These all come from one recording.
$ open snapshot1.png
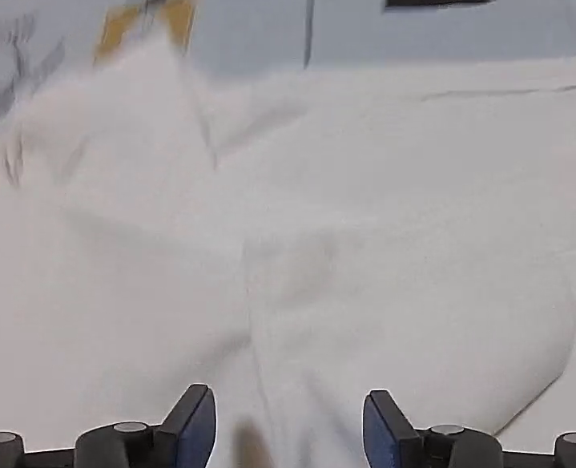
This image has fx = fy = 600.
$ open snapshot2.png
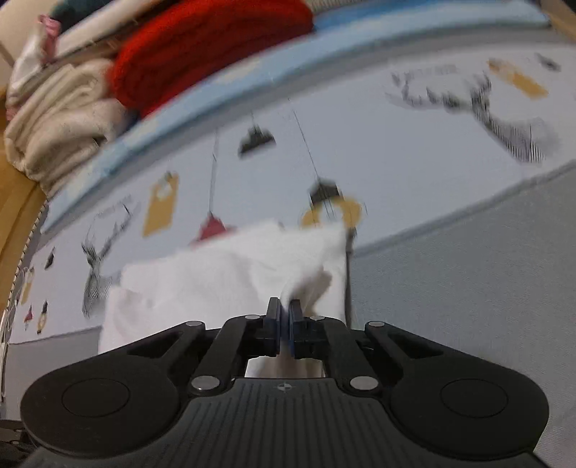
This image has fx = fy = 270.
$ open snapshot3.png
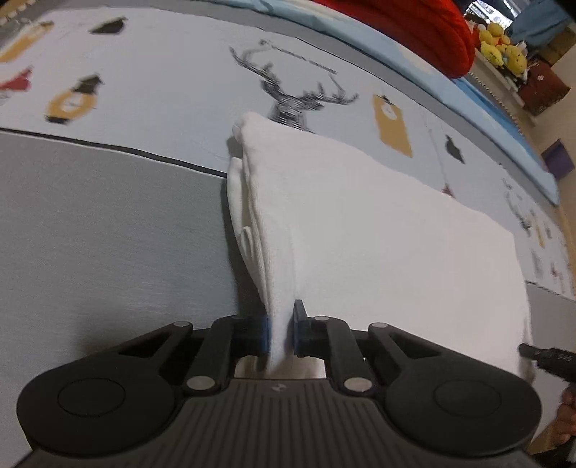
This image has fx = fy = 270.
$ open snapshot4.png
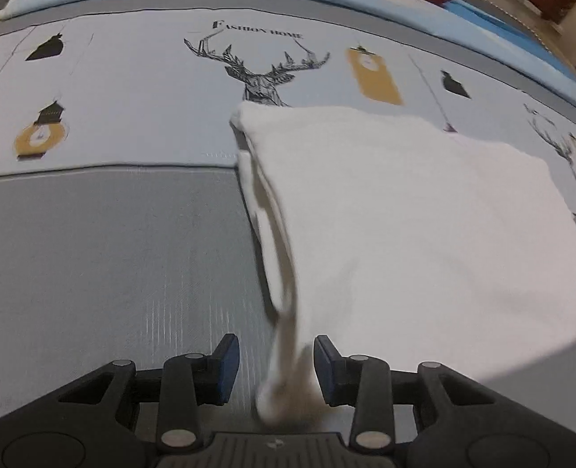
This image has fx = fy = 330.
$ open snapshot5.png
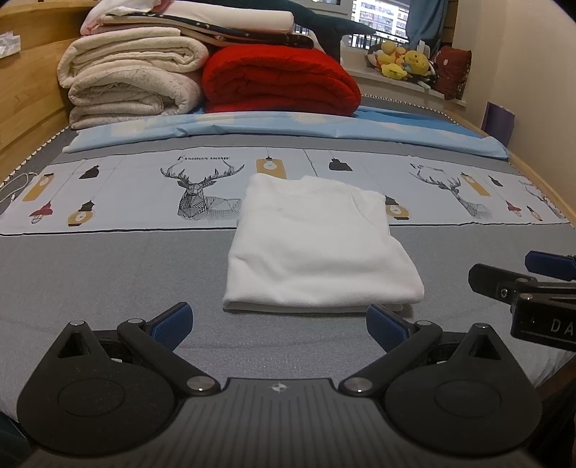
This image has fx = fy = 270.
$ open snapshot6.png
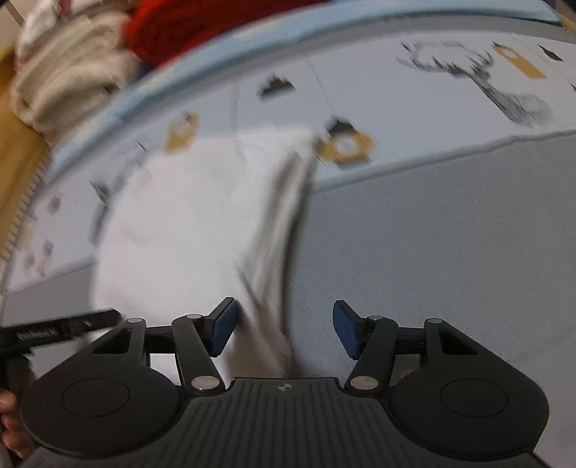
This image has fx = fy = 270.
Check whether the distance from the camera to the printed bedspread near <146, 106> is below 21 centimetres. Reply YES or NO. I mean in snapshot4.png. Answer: NO
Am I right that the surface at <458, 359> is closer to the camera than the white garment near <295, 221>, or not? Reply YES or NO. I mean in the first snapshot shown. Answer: YES
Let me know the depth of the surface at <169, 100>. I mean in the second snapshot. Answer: 63.4 centimetres
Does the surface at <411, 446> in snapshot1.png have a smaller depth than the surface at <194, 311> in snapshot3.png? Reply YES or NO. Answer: YES
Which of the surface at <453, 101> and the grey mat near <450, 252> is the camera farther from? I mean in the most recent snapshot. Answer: the surface at <453, 101>
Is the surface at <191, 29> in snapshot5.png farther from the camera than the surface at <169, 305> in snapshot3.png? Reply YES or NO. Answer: YES
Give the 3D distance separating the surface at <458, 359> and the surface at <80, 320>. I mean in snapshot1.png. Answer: 13.3 centimetres
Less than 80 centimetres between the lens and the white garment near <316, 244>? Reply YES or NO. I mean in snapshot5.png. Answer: YES
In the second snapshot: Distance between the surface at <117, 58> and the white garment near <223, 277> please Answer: 85.3 centimetres
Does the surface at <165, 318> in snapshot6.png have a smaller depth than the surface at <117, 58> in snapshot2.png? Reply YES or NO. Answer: YES
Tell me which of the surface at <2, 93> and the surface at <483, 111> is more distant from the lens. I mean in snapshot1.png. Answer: the surface at <2, 93>
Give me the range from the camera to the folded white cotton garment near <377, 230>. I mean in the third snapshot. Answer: 20.9 centimetres
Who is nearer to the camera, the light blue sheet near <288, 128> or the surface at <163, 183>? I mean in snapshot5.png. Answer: the surface at <163, 183>
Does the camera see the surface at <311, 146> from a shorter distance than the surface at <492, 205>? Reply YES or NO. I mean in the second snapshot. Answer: NO
